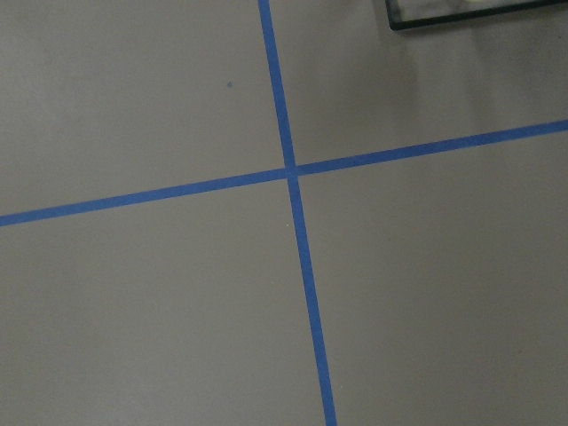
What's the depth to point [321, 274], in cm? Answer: Point [321, 274] sits about 38.9 centimetres away.
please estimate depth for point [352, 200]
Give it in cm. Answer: It's 38.8 centimetres away.
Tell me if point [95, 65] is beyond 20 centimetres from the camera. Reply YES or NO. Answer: YES
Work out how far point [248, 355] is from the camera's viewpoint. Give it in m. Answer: Estimated at 0.394 metres.
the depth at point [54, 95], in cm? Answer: 42.1 centimetres from the camera.
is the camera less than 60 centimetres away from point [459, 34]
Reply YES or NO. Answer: YES
